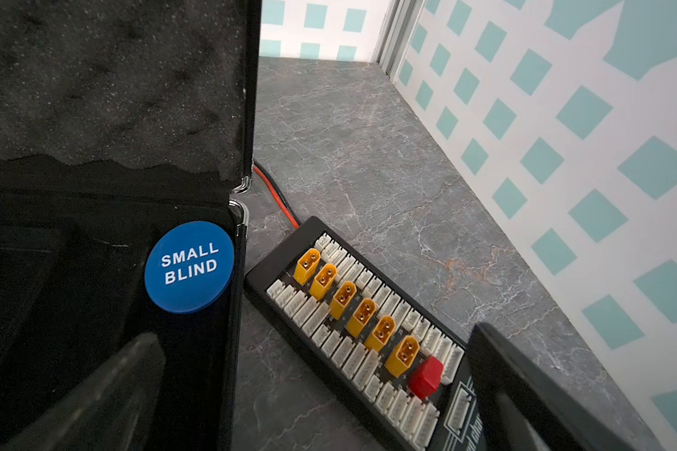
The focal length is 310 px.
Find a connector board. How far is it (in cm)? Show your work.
Position in the image: (368, 342)
Endpoints: (337, 394), (427, 311)
Apparent size = √((427 - 337)² + (394 - 311)²) = 122 px
Real size ≈ 8.1 cm
Depth = focal length · real size / apparent size = 310 · 8.1 / 122 = 20.6 cm
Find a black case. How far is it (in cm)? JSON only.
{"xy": [64, 227], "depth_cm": 19.4}
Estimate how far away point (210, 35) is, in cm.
13.8
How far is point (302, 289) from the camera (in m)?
0.205
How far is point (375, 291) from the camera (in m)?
0.217
